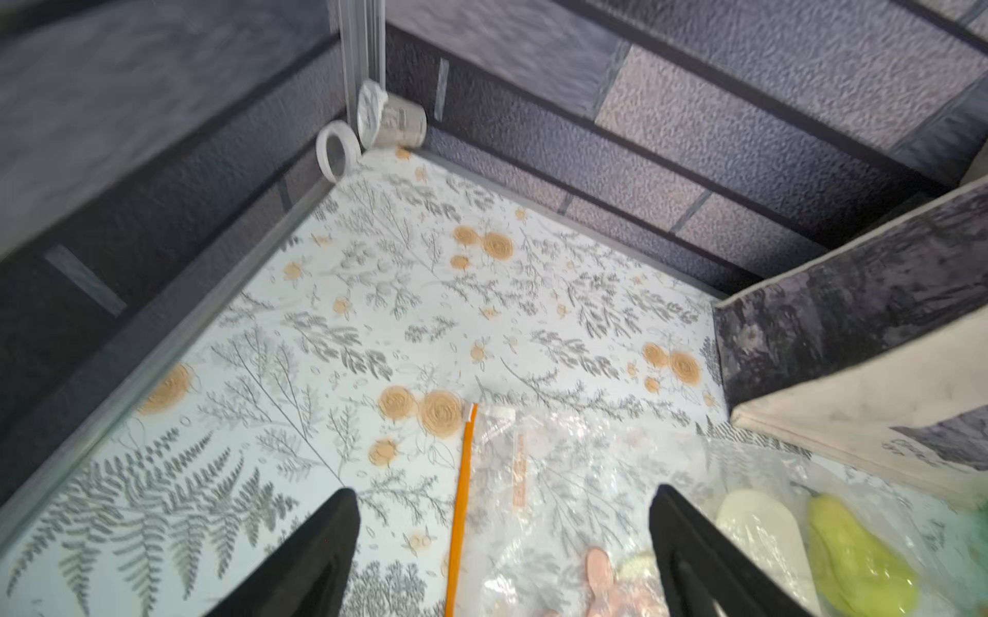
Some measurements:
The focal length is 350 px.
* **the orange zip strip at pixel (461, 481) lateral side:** left
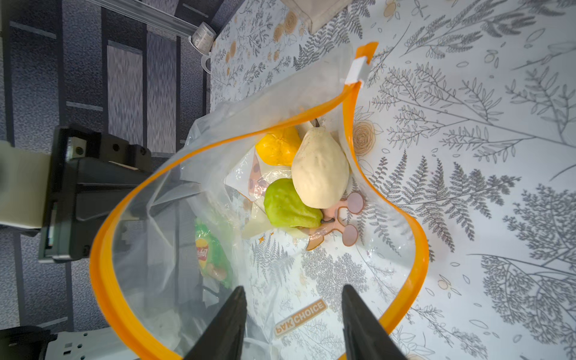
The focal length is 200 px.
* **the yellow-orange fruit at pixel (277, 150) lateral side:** left
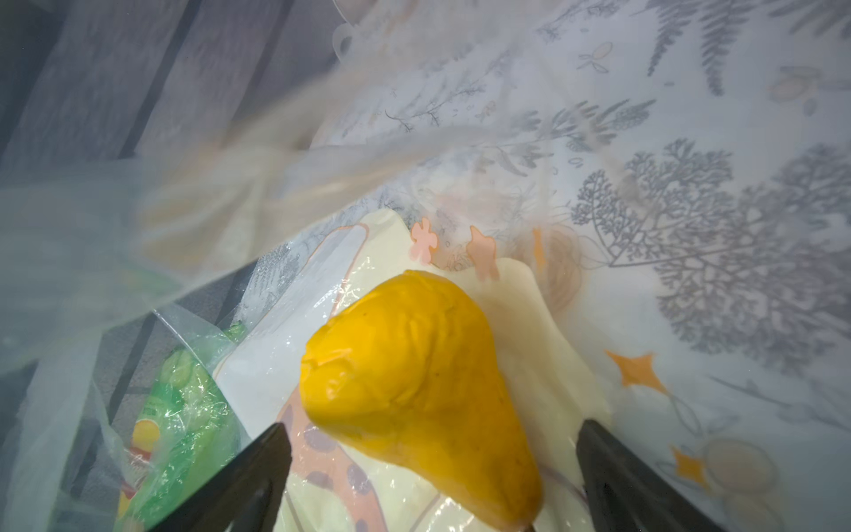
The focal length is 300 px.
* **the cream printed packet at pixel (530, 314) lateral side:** right
